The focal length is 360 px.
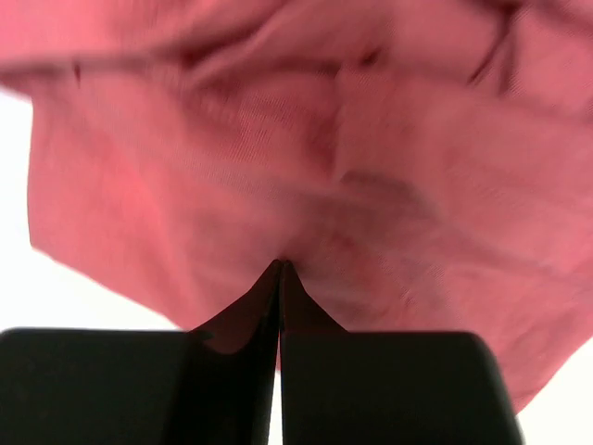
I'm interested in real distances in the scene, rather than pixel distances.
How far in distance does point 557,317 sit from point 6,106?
246 millimetres

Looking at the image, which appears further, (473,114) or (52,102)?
(52,102)

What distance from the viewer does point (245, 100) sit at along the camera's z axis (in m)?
0.124

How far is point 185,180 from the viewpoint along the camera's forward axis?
14.1cm

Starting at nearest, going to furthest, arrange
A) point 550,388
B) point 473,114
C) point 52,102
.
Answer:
point 473,114
point 52,102
point 550,388

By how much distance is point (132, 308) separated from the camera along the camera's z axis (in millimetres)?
204

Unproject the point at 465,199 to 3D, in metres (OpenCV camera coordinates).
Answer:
(0.059, -0.010, 0.126)

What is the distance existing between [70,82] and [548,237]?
0.185 meters

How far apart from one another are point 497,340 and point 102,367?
0.153 metres

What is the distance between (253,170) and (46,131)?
3.66 inches

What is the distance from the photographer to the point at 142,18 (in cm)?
11.6

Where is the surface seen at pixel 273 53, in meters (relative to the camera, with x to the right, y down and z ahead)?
(-0.007, -0.056, 0.116)

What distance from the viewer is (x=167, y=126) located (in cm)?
13.0

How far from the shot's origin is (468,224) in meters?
0.129

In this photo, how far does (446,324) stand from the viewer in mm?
146

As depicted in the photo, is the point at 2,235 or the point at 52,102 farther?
the point at 2,235

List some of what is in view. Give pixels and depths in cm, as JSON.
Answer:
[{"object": "cloth", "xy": [278, 139], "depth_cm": 12.5}]

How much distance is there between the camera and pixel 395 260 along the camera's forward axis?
0.141m
